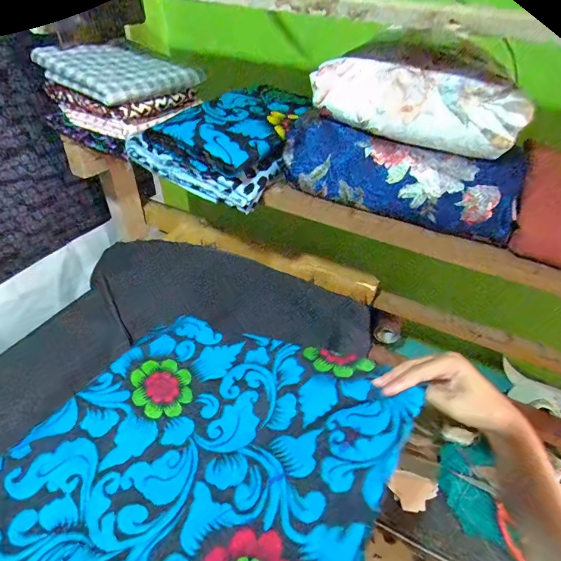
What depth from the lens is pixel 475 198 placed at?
1.317 feet

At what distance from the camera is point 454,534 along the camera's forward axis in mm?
615

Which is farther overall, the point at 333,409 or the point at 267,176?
the point at 267,176

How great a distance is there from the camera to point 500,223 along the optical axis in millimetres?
401

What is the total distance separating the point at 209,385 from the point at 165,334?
0.351 ft

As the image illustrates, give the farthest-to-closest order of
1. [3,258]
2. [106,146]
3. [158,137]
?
[3,258] → [106,146] → [158,137]

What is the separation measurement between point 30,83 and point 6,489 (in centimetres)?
60.4

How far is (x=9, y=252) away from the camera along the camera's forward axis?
669 millimetres

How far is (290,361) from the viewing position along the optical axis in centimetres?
43.6

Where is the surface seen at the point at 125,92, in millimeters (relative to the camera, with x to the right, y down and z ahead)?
(-215, -261, 502)

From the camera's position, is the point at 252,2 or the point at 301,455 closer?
the point at 301,455

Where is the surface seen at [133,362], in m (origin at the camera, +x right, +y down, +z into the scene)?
(-0.190, 0.107, 0.469)

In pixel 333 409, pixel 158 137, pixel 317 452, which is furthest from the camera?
pixel 158 137

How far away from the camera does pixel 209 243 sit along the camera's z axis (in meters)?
0.753

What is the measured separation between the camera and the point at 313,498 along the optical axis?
0.289m

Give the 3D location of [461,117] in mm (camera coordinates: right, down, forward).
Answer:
(189, -170, 378)

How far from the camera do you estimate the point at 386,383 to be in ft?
1.211

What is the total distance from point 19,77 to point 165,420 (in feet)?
1.951

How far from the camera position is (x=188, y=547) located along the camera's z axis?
301 mm

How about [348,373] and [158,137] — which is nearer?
[348,373]

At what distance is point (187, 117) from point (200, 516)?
47.3cm

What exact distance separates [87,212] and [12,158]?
0.183 metres

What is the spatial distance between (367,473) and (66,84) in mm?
617
